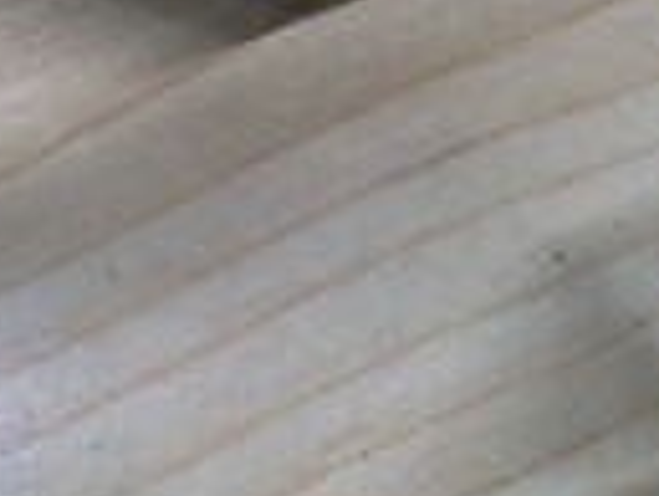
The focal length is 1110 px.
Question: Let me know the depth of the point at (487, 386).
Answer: 141 mm

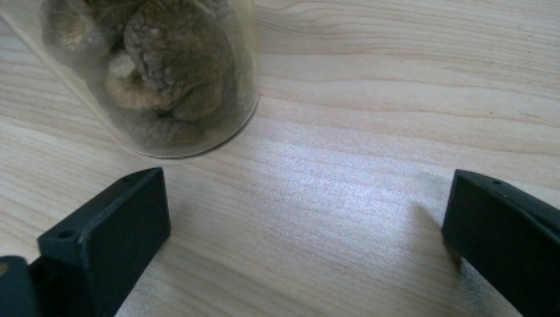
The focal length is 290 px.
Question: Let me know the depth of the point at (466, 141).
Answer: 112 mm

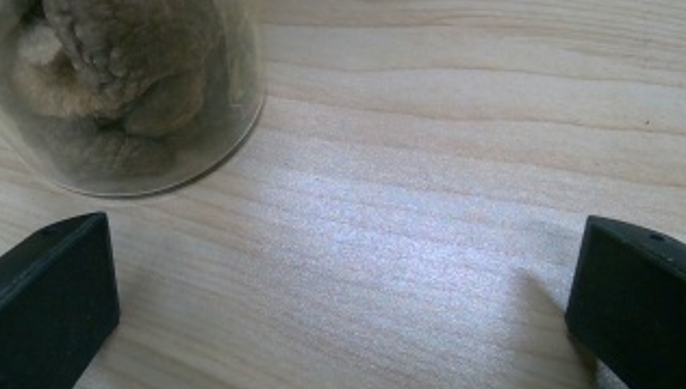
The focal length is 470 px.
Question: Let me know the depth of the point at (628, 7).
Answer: 146 mm

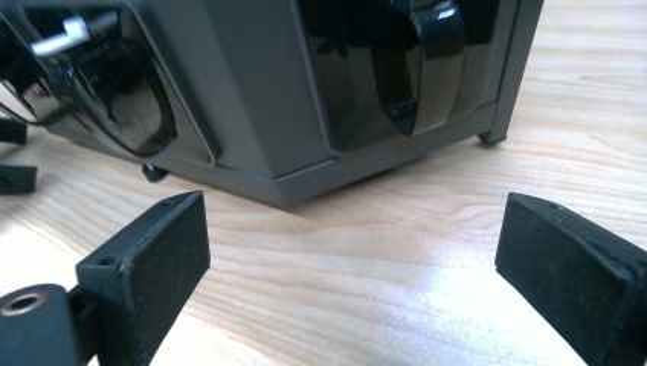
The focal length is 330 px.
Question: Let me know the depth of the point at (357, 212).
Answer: 193 mm

